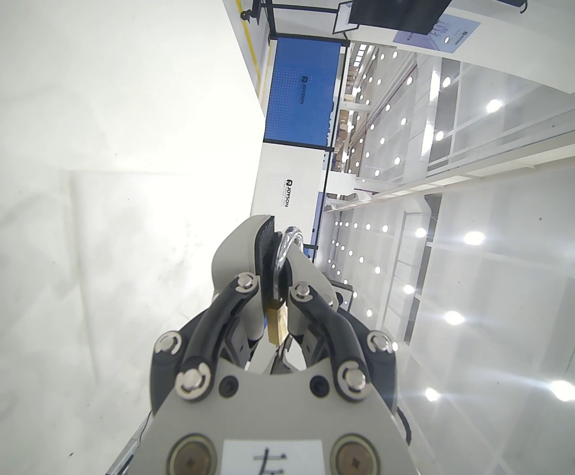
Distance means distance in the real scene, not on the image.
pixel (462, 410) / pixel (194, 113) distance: 7.78 m
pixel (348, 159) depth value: 8.02 m
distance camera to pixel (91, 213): 0.16 m
